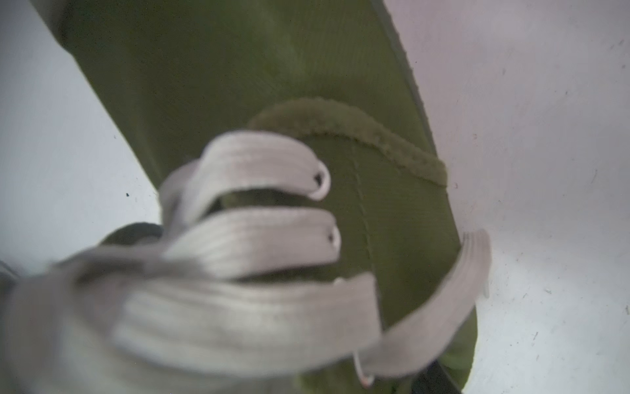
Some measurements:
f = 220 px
distance camera to point [555, 176]: 14.1cm.
Euclidean distance point [555, 176] to point [454, 29]: 11.1cm.
distance from camera to point [257, 29]: 7.0cm.
